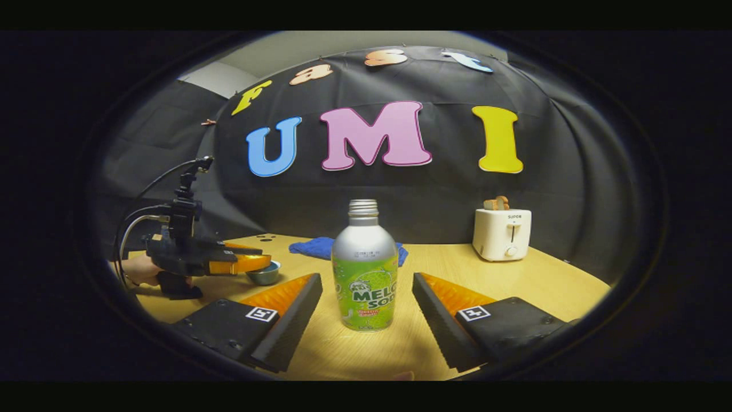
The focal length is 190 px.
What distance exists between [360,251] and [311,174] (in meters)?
0.59

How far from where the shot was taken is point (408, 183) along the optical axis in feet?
1.92

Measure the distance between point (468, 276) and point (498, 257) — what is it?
12.9 cm

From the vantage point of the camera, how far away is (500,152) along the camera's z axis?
46.8 centimetres

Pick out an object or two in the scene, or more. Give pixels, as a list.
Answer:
- ungrasped silver-and-green water bottle (364, 269)

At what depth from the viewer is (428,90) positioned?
1.614ft

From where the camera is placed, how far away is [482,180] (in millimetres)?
510

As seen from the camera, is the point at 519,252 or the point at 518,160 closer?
the point at 519,252

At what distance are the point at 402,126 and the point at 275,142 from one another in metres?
0.55

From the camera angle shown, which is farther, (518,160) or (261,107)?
(261,107)

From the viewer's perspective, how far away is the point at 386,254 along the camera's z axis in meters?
0.17

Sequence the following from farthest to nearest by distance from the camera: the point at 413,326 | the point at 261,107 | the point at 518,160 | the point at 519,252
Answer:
1. the point at 261,107
2. the point at 518,160
3. the point at 519,252
4. the point at 413,326

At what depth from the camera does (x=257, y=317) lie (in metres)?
0.06

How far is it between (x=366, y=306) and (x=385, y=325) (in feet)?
0.16

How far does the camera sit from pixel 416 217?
1.964 feet

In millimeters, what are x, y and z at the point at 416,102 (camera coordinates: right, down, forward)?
(170, -425, 515)

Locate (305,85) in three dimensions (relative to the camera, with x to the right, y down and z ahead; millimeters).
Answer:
(-283, -653, 615)

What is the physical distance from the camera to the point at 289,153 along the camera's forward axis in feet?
2.18
